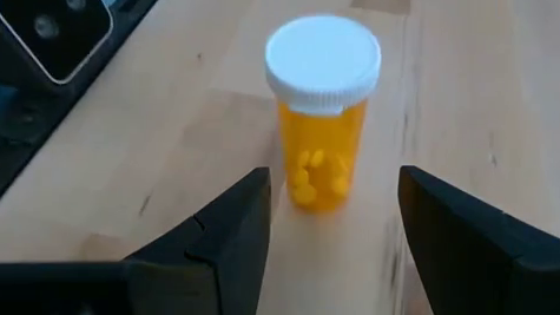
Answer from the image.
Tell me the distance between the camera and the white cap. 87 millimeters, roughly.
To pick up the white cap, how wide is it across? Approximately 25 millimeters.
